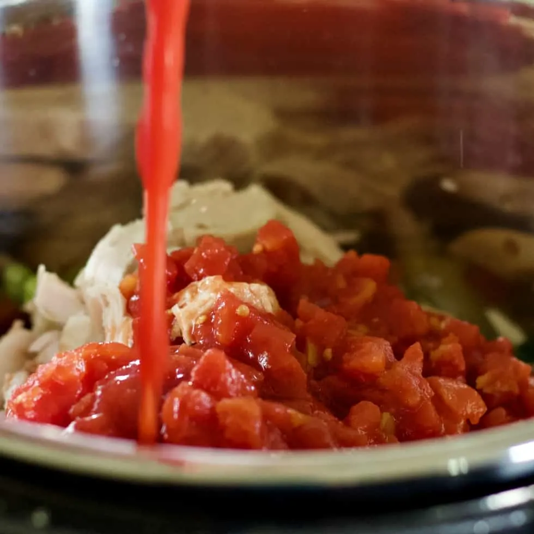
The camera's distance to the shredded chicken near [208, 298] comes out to 24.2cm.
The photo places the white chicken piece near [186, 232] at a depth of 29.8cm.
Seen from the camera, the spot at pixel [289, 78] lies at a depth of 31.3cm.
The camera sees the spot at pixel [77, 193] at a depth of 31.3cm.
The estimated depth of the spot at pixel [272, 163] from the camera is 32.3cm.
